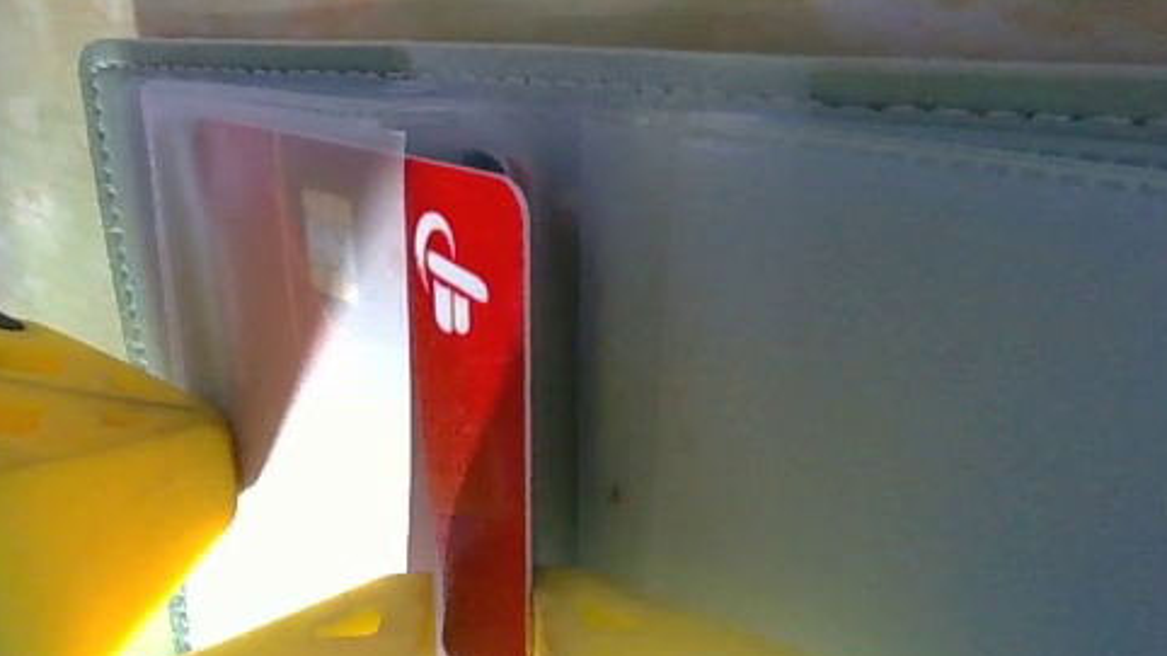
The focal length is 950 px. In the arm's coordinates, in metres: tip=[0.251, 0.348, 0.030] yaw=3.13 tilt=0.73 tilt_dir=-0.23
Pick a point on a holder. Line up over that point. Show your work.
Holder: at (867, 390)
Spot straight below the gripper: (479, 615)
Offset right in the image ≈ 0.031 m
Offset up in the image ≈ 0.028 m
Image right, in the arm's axes = (cos(yaw), sin(yaw)) = (cos(3.13), sin(3.13)) = (-1.000, 0.012)
Image up, in the arm's axes = (-sin(yaw), cos(yaw)) = (-0.012, -1.000)
Move = offset right · image right + offset up · image up = 0.031 · (-1.000, 0.012) + 0.028 · (-0.012, -1.000) = (-0.031, -0.028) m
Target = tip + move = (0.251, 0.348) + (-0.031, -0.028) = (0.220, 0.320) m
Distance to move = √((-0.031)² + (-0.028)²) = 0.042 m
Lined up already (within 0.02 m)? 0.042 ≥ 0.02, so no
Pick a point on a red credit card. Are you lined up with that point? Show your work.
Red credit card: at (473, 366)
Spot straight below the gripper: (479, 615)
Offset right in the image ≈ 0.002 m
Offset up in the image ≈ 0.028 m
Image right, in the arm's axes = (cos(yaw), sin(yaw)) = (cos(3.13), sin(3.13)) = (-1.000, 0.012)
Image up, in the arm's axes = (-sin(yaw), cos(yaw)) = (-0.012, -1.000)
Move = offset right · image right + offset up · image up = 0.002 · (-1.000, 0.012) + 0.028 · (-0.012, -1.000) = (-0.002, -0.028) m
Target = tip + move = (0.251, 0.348) + (-0.002, -0.028) = (0.249, 0.320) m
Distance to move = √((-0.002)² + (-0.028)²) = 0.028 m
Lined up (within 0.02 m)? 0.028 ≥ 0.02, so no
